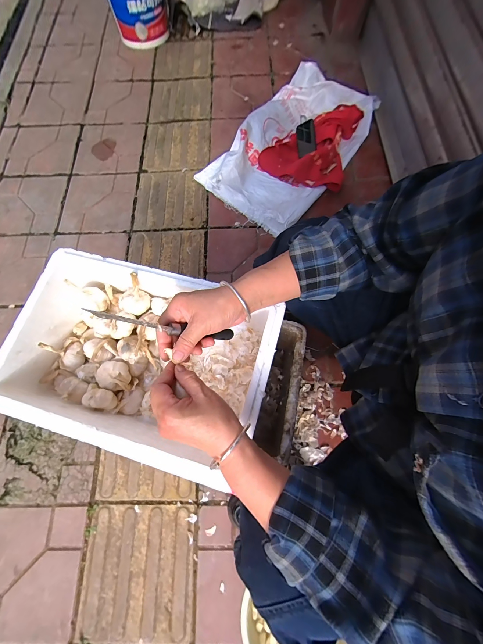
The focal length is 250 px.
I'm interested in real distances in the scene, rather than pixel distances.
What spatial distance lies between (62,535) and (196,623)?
0.419 m

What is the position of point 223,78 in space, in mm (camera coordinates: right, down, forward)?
(-95, -1300, 1306)

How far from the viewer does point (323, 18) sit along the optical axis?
136.0cm

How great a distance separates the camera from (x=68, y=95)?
1.251 metres

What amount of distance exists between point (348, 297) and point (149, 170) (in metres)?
1.104

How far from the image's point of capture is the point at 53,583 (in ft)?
2.132

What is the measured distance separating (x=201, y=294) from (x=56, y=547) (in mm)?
873

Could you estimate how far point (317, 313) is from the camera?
458 millimetres

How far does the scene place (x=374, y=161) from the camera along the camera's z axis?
1.046m

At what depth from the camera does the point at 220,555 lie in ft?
2.143

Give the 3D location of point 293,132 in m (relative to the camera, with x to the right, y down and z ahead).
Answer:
(0.233, -0.847, 1.098)

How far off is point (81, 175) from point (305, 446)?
4.594ft

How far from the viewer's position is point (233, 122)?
1.150 m

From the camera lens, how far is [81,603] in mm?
635

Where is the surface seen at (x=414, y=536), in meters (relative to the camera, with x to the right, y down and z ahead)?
(0.176, 0.218, 0.249)

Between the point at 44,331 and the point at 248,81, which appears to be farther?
the point at 248,81

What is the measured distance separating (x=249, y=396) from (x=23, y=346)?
40.6cm

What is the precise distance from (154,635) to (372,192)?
1591mm

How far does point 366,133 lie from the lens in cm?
112.4

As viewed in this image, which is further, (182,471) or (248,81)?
(248,81)

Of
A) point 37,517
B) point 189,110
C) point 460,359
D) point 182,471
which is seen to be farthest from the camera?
point 189,110

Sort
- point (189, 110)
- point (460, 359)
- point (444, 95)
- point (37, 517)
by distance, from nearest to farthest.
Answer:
1. point (460, 359)
2. point (37, 517)
3. point (444, 95)
4. point (189, 110)

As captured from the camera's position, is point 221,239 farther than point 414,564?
Yes
